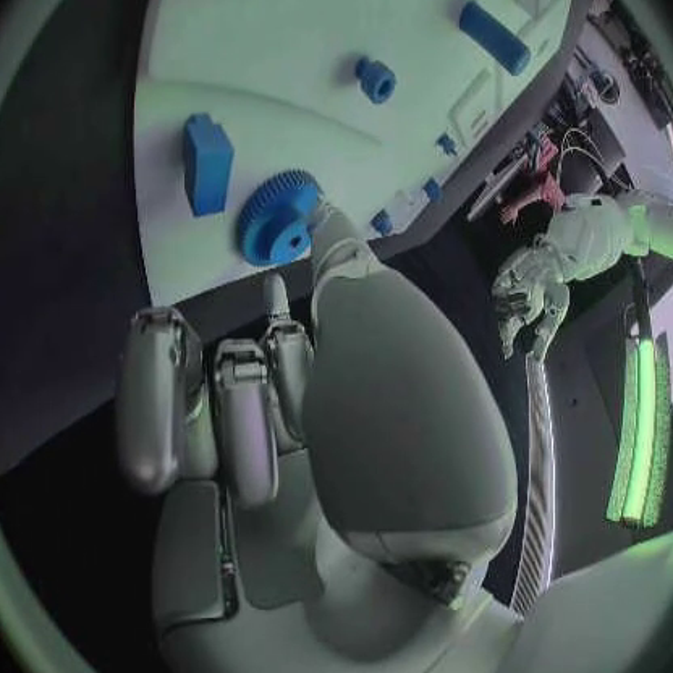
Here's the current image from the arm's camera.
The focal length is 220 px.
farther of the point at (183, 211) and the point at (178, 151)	The point at (183, 211)
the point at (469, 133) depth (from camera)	183 mm
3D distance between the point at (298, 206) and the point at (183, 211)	63 mm
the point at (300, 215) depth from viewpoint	116 mm
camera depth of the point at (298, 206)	116 mm
